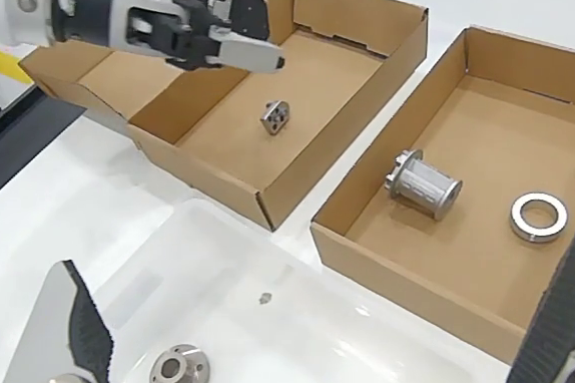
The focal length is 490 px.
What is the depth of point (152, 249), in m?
0.509
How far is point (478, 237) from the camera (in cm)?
45.2
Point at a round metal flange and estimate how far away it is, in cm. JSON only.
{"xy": [181, 371], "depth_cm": 41.9}
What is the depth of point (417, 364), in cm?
40.7
